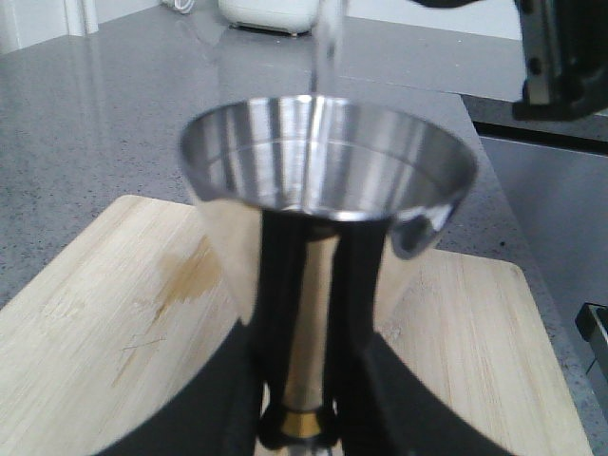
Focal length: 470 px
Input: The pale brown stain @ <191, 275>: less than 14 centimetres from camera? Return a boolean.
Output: False
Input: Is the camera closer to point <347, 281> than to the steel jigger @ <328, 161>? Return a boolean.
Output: True
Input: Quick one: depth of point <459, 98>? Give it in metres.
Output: 0.705 metres.
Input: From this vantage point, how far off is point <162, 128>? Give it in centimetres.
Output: 48.4 centimetres.
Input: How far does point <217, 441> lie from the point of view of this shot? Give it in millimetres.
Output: 63 millimetres.
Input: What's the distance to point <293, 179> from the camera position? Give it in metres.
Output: 0.100 metres.
